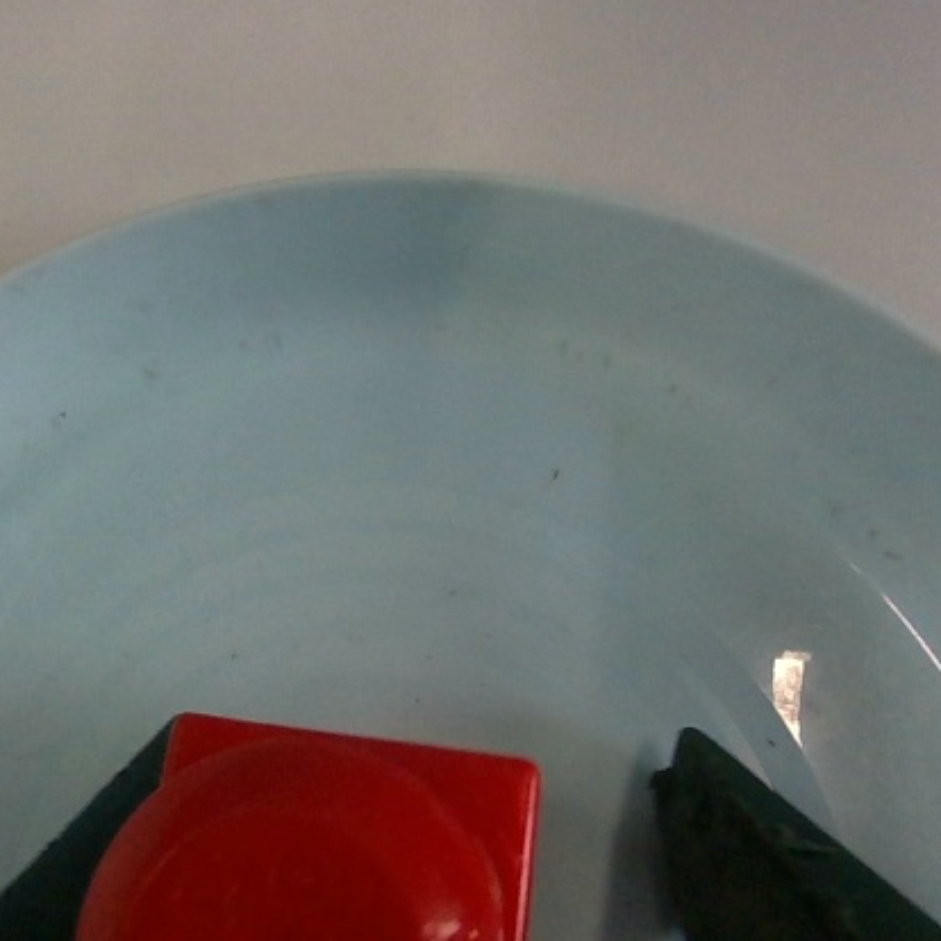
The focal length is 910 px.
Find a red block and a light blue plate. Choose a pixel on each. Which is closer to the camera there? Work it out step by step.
Red block: pixel (312, 898), depth ~ 6.2 cm
Light blue plate: pixel (437, 460), depth ~ 12.0 cm
Depths: 6.2 < 12.0
Answer: red block
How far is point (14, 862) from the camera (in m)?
0.110
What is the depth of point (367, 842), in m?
0.063
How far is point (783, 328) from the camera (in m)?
0.111
